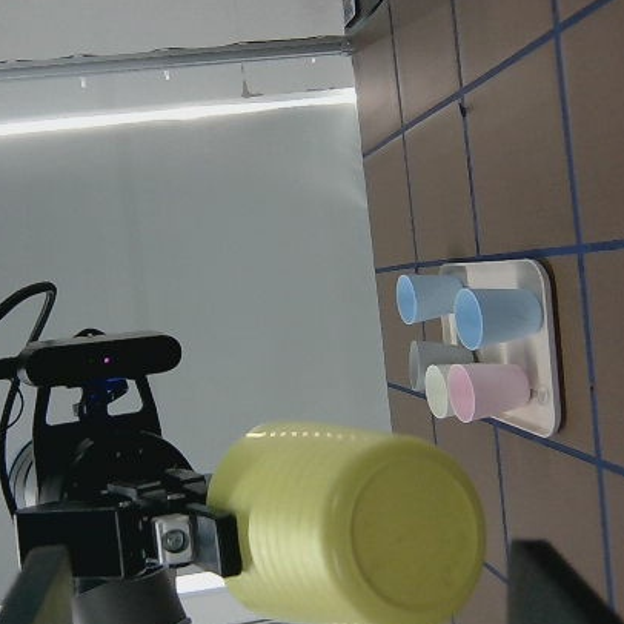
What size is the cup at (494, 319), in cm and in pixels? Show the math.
True span ≈ 10.3 cm
Edge pixels: (455, 319), (541, 319)
Span in pixels = 541 - 455 = 86 px
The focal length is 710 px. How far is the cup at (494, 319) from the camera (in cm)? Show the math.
Depth = focal length · true span / span in pixels = 710 · 10.3 / 86 = 85.0 cm
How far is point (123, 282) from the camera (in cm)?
236.9
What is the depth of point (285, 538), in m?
0.26
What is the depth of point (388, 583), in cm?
24.3
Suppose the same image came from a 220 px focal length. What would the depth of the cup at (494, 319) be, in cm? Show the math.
Depth = focal length · true span / span in pixels = 220 · 10.3 / 86 = 26.3 cm
